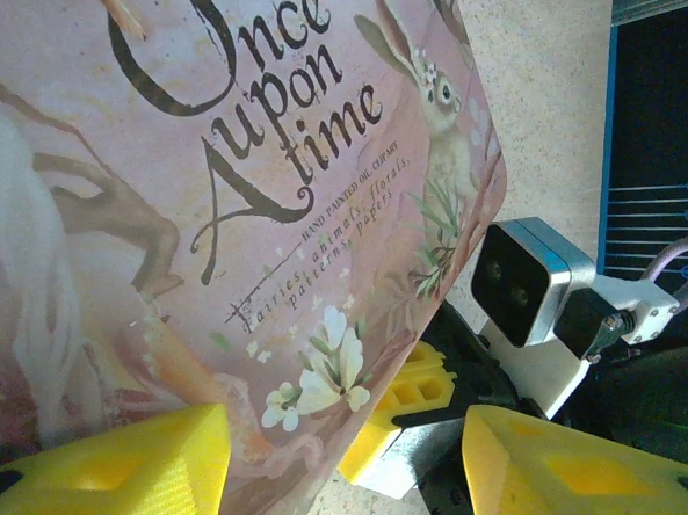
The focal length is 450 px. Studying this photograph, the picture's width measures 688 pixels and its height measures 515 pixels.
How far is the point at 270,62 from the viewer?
10.4cm

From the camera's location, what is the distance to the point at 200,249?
0.093 m

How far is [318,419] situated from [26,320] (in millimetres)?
74

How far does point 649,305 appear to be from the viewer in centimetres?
16.9

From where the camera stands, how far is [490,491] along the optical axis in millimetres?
77

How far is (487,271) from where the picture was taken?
0.201 meters

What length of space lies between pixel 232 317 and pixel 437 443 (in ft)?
0.386

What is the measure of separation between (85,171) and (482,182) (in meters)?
0.140

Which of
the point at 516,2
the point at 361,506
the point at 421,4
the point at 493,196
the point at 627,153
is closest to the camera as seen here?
the point at 421,4

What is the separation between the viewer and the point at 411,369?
0.620 ft

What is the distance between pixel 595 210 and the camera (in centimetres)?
57.7

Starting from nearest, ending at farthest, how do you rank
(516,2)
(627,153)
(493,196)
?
(493,196) < (516,2) < (627,153)

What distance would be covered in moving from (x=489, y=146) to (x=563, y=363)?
0.095 m

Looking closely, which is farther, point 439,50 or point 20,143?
point 439,50

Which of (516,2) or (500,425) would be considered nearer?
(500,425)

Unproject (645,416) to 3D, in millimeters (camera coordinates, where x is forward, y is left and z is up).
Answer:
(207, -139, -74)

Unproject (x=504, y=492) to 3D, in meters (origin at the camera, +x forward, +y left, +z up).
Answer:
(0.071, -0.025, -0.037)

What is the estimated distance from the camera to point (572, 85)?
1.630 ft

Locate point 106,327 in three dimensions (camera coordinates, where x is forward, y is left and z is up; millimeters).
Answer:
(81, 43, -13)

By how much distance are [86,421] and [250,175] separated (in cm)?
5.8

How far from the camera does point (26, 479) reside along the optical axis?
61 mm

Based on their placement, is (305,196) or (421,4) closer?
(305,196)

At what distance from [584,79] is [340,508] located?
0.524m
